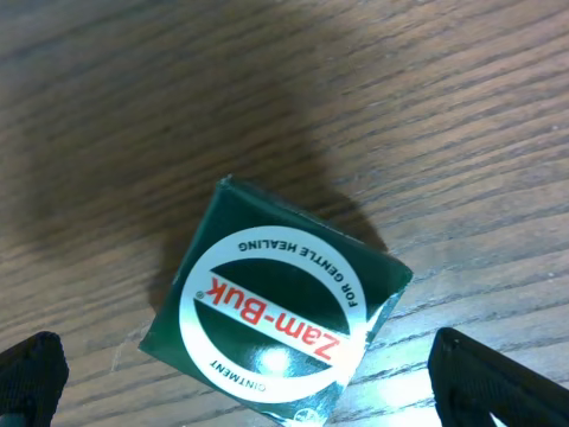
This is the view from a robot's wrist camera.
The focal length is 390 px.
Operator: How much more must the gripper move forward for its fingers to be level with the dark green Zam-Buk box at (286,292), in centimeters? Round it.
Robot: 2 centimeters
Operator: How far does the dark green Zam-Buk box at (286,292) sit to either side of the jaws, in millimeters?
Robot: Right by 15 millimeters
